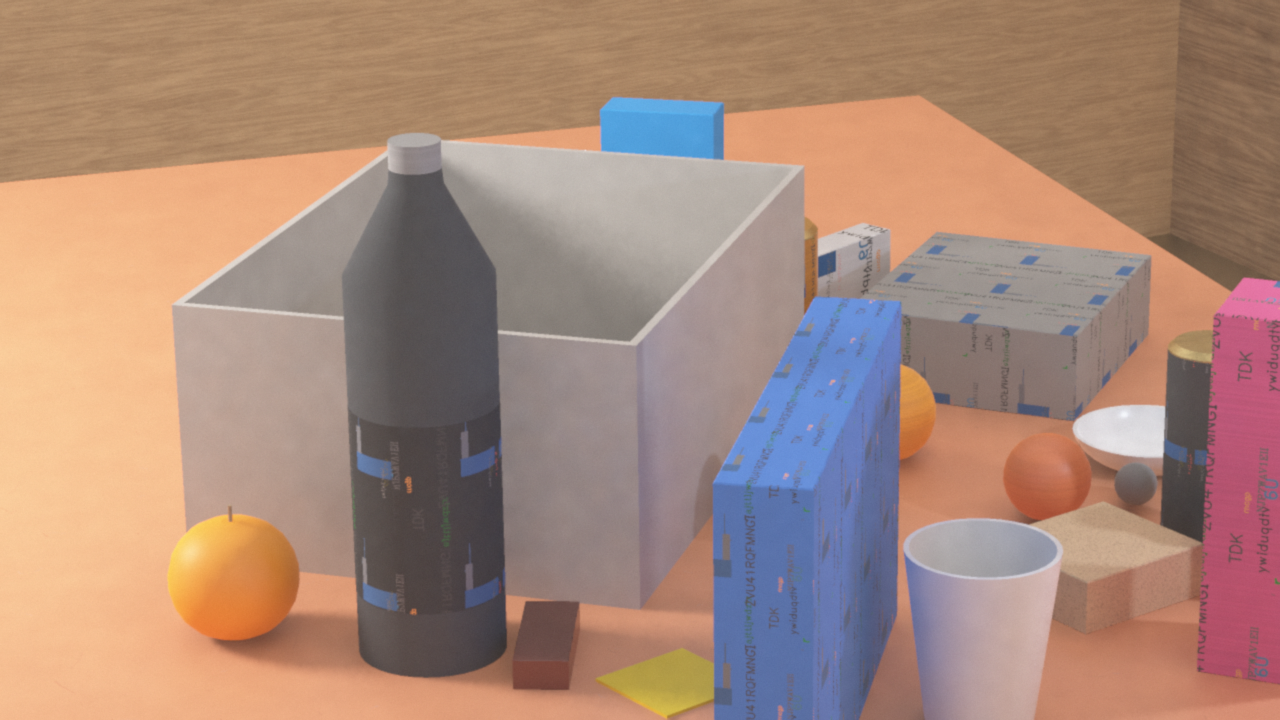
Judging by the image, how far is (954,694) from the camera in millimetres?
1780

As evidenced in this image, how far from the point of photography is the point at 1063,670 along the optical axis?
1.874 metres

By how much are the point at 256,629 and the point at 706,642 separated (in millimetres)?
266

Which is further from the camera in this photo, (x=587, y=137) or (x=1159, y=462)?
(x=587, y=137)

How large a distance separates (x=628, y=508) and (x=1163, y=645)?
1.075ft

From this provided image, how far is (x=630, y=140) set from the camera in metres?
2.387

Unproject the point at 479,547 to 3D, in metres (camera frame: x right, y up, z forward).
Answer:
(-0.093, -0.108, 1.863)

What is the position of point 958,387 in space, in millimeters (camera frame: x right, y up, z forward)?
(226, -19, 2289)

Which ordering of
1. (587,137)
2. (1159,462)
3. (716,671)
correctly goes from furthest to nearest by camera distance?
(587,137) → (1159,462) → (716,671)

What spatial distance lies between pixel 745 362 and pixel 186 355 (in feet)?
1.261

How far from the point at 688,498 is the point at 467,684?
0.803 feet

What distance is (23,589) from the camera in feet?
6.584

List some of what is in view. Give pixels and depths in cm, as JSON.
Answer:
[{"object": "bottle", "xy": [424, 428], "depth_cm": 182.5}, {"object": "ball", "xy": [1047, 476], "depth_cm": 205.8}]

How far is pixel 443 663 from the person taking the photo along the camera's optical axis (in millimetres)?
1874

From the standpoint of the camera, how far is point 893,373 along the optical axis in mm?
1869

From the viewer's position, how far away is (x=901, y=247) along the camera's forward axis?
2653mm

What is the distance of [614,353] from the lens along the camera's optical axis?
1914mm

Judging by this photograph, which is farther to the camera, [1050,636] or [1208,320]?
[1208,320]
